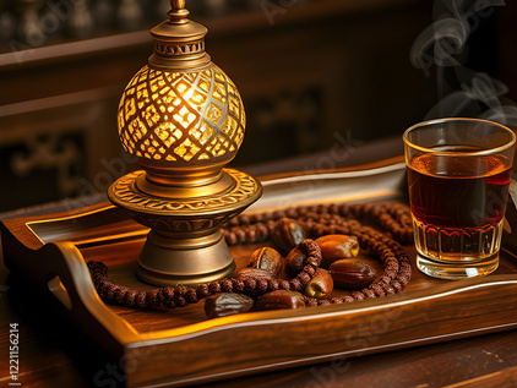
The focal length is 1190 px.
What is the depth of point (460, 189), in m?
0.778
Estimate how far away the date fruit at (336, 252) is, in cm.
81.0
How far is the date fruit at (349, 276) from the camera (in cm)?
77.3
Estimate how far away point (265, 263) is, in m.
0.797
